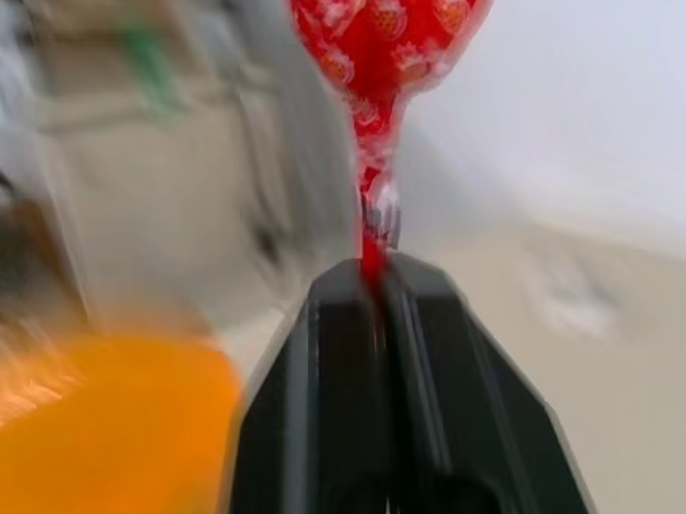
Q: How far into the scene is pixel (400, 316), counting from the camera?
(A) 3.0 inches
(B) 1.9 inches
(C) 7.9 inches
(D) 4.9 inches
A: (A)
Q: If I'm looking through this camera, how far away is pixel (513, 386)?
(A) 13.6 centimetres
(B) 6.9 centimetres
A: (B)
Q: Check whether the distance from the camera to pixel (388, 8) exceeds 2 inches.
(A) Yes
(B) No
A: (A)
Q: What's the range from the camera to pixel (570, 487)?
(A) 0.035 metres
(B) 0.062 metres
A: (B)
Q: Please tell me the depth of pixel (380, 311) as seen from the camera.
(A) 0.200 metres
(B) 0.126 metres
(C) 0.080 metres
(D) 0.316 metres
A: (C)
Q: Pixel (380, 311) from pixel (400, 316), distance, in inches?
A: 0.2 inches
